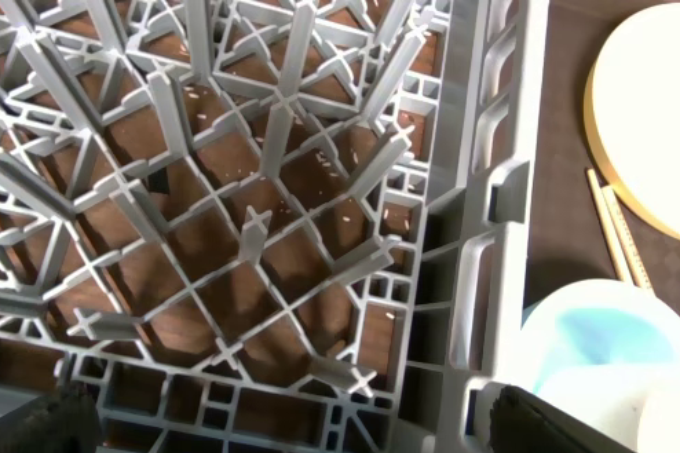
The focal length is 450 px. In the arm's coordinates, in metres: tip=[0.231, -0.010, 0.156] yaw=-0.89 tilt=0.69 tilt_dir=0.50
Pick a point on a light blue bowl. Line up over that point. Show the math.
Light blue bowl: pixel (600, 324)
Where the gripper would land: (249, 371)
Error right in the image: about 0.190 m
Error up in the image: about 0.026 m
Image right, in the arm's axes = (cos(yaw), sin(yaw)) = (cos(-0.89), sin(-0.89)) = (0.629, -0.777)
Image up, in the arm's axes = (-sin(yaw), cos(yaw)) = (0.777, 0.629)
Move = error right * image right + error up * image up = 0.190 * (0.629, -0.777) + 0.026 * (0.777, 0.629) = (0.140, -0.131) m
Goal = tip + move = (0.231, -0.010) + (0.140, -0.131) = (0.371, -0.141) m
Distance to move = sqrt(0.140^2 + (-0.131)^2) = 0.192 m
Lined up before moving (within 0.02 m)? 0.192 >= 0.02, so no
